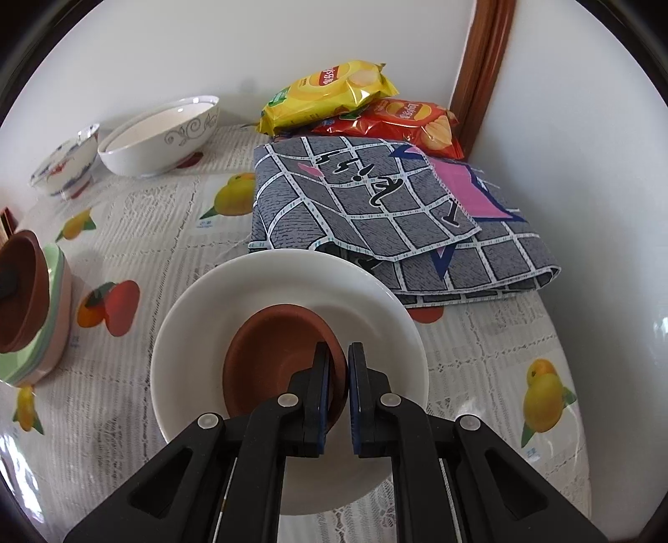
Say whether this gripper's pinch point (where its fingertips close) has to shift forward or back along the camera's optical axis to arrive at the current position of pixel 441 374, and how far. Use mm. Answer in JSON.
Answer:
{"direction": "forward", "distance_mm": 31}

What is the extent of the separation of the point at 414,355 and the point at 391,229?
0.113 metres

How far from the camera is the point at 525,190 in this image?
32.2 cm

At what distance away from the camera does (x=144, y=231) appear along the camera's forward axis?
20.4 cm

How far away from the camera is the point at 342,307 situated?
0.434ft

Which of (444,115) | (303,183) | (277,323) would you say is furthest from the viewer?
(444,115)

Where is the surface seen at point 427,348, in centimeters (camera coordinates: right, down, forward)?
(6.2, 4.5, 17.0)

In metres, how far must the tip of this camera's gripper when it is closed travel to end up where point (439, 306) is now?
0.100

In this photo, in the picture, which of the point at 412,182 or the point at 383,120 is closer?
the point at 412,182

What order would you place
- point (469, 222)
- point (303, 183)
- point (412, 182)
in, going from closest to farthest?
point (303, 183)
point (469, 222)
point (412, 182)

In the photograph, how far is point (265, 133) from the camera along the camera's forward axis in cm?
29.8

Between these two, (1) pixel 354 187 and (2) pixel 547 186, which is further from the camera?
(2) pixel 547 186

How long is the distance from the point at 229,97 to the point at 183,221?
0.959 ft

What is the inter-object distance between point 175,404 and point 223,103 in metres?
0.470

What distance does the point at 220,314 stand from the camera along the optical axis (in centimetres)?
12.1

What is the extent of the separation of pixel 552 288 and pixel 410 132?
0.309m

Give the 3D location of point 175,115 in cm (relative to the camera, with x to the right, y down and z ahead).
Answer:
(-27.7, -28.6, 29.6)

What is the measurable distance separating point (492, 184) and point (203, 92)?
0.475 meters

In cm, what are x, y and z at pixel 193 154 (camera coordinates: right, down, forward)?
(-20.5, -18.3, 28.5)

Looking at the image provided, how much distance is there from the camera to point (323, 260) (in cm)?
12.9

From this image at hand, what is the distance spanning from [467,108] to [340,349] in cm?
52.8

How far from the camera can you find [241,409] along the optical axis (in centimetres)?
11.0

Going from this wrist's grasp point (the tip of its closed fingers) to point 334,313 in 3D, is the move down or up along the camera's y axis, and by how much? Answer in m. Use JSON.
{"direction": "up", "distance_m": 0.022}

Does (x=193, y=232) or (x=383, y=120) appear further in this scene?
(x=383, y=120)

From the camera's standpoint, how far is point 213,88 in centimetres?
31.0

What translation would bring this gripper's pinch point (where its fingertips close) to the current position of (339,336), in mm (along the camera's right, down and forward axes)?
(-1, -9, 6)

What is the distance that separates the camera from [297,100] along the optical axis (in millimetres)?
264
